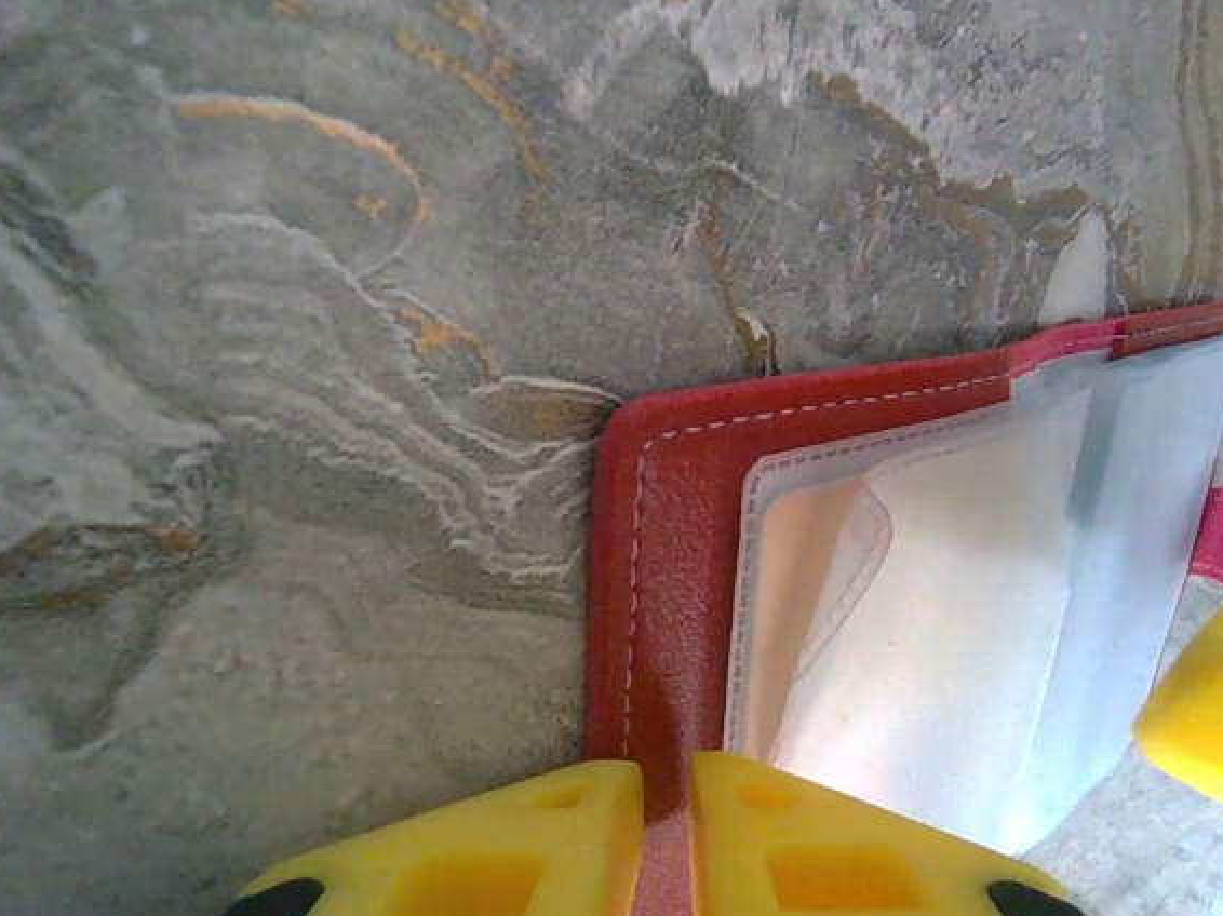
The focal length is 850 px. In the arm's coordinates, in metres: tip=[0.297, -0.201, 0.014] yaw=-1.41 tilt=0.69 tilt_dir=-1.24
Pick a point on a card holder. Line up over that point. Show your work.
Card holder: pixel (679, 452)
Where the gripper would land: (649, 798)
Gap right in the image ≈ 0.003 m
Gap up in the image ≈ 0.039 m
Image right, in the arm's axes = (cos(yaw), sin(yaw)) = (cos(-1.41), sin(-1.41)) = (0.160, -0.987)
Image up, in the arm's axes = (-sin(yaw), cos(yaw)) = (0.987, 0.160)
Move = gap right × image right + gap up × image up = 0.003 × (0.160, -0.987) + 0.039 × (0.987, 0.160) = (0.039, 0.003) m
Goal = tip + move = (0.297, -0.201) + (0.039, 0.003) = (0.336, -0.198) m
Distance to move = √(0.039² + 0.003²) = 0.039 m
Already lined up (within 0.02 m)? 0.039 ≥ 0.02, so no
